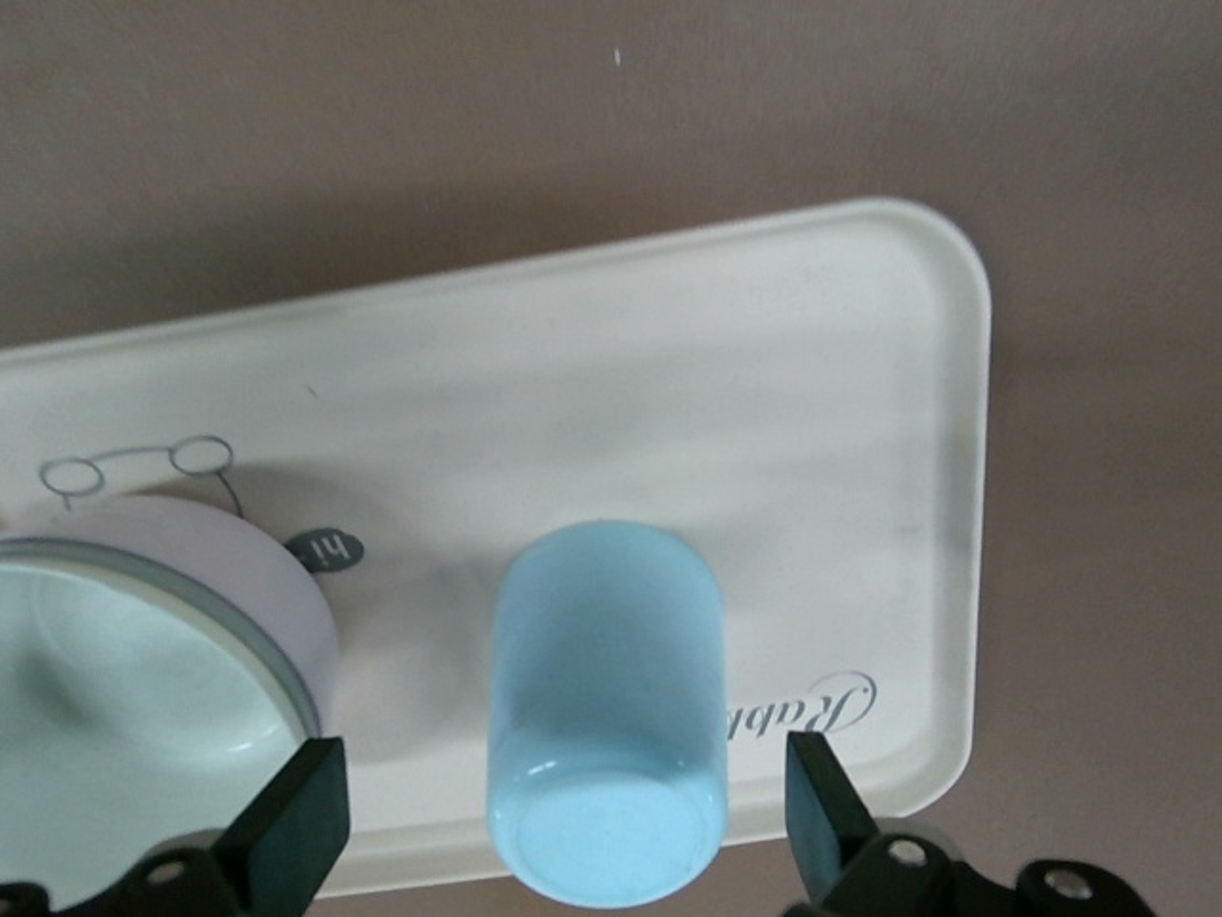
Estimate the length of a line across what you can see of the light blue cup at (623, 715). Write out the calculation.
True size: about 5.9 cm
Opposite edges: (489, 715), (726, 715)
Apparent size = 726 - 489 = 237 px
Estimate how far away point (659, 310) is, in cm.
20.1
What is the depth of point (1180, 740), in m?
0.272
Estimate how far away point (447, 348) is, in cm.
20.5
